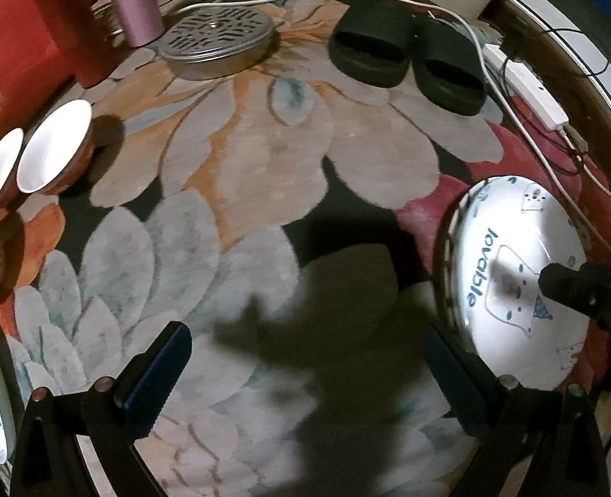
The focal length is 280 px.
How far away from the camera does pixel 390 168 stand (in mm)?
227

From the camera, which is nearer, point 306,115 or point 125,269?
point 125,269

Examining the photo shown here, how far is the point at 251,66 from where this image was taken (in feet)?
0.841

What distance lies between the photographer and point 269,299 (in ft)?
0.624

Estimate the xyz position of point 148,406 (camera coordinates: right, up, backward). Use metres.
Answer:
(-0.050, -0.051, -0.068)

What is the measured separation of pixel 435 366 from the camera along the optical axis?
9.3 cm

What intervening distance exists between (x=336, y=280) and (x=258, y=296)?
0.184ft

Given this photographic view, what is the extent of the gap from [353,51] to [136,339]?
36.2cm

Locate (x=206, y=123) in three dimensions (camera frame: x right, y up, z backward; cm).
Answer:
(-9.3, 11.6, -23.0)

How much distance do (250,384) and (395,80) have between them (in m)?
0.319

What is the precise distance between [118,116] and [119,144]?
48 mm

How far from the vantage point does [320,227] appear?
0.680ft

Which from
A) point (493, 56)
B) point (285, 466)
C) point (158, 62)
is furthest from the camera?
point (493, 56)

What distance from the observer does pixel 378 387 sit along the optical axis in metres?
0.176

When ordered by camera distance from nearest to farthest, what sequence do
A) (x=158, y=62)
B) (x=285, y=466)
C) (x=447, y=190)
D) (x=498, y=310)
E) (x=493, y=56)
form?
(x=285, y=466) < (x=498, y=310) < (x=447, y=190) < (x=158, y=62) < (x=493, y=56)

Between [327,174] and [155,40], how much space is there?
34.7cm

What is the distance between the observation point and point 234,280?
19.2cm

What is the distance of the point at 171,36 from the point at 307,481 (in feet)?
1.493

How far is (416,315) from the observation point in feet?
0.631

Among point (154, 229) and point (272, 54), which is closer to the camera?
point (154, 229)

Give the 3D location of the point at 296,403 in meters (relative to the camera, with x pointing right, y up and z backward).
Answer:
(-0.006, -0.107, -0.171)

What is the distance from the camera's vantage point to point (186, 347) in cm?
10.1
